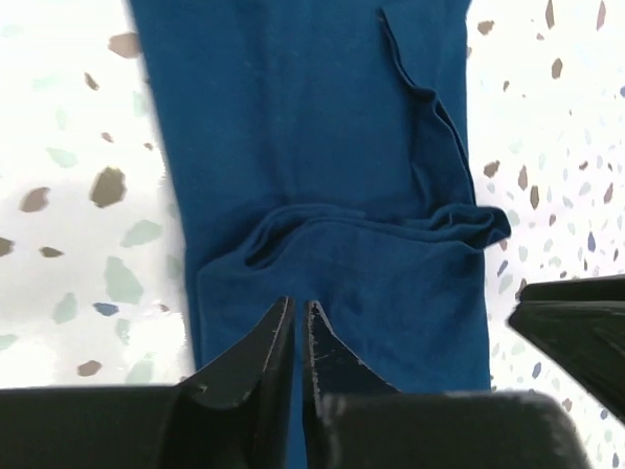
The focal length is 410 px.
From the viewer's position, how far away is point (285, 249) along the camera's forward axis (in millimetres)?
236

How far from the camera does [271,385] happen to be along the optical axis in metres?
0.076

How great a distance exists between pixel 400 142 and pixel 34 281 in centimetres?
22.2

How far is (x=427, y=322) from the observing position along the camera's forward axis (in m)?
0.294

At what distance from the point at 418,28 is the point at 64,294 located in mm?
260

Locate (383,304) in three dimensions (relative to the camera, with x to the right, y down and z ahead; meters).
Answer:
(0.049, 0.048, 0.278)

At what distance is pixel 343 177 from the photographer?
25.4 cm

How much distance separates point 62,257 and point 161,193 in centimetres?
5.6

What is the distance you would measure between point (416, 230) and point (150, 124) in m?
0.175

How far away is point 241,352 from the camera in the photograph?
0.093 meters

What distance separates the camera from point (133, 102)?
20.6 centimetres

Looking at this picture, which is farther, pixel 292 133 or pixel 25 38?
pixel 292 133

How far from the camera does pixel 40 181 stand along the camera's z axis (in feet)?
0.632

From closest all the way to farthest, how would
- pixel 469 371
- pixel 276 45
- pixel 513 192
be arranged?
pixel 276 45
pixel 469 371
pixel 513 192

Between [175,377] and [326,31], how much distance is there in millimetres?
217

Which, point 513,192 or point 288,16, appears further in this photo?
point 513,192

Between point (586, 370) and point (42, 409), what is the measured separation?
210 mm

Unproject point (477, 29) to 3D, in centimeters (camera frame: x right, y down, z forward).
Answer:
(12.4, -15.3, 30.2)

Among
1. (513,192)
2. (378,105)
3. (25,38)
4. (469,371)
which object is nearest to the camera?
(25,38)

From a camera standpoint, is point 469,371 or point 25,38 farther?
point 469,371

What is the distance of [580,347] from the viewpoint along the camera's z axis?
0.586ft

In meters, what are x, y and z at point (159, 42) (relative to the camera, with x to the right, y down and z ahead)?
(-0.075, -0.095, 0.202)

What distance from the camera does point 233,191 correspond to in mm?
223
